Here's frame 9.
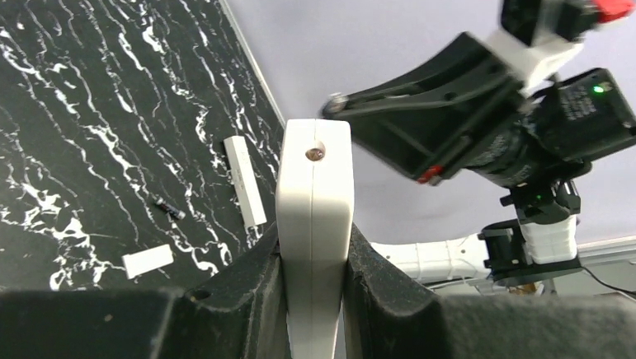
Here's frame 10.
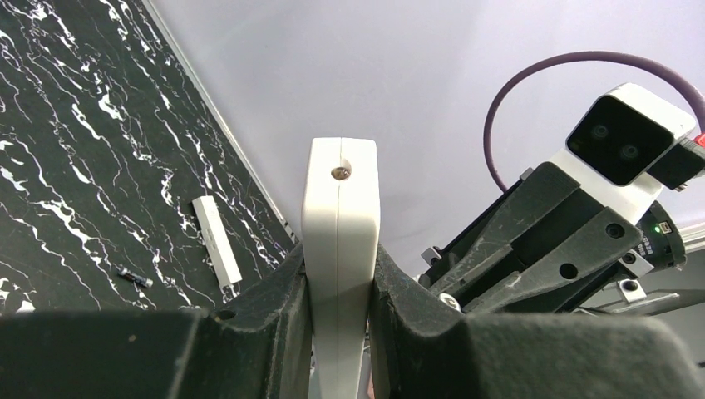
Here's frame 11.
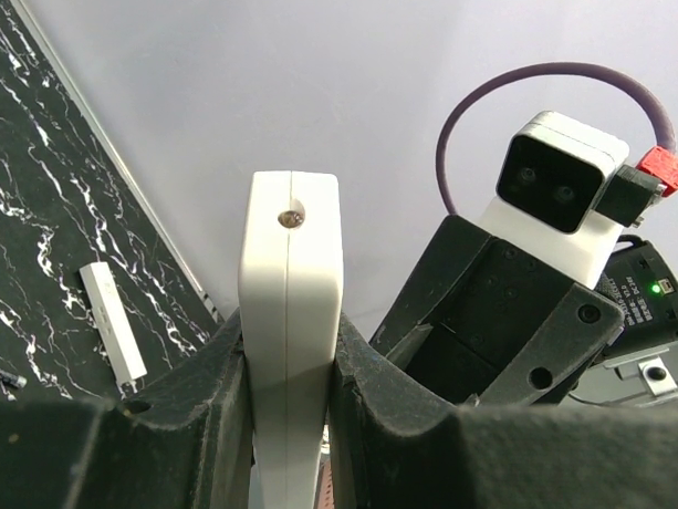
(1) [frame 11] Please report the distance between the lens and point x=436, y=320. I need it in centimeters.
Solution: 22.1
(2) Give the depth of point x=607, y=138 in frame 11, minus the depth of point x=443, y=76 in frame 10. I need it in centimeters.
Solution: -49.3
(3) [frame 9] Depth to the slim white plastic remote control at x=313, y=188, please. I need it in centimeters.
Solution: 8.7
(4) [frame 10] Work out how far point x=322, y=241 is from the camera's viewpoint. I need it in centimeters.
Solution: 9.0
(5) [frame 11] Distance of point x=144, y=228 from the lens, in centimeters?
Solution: 73.4
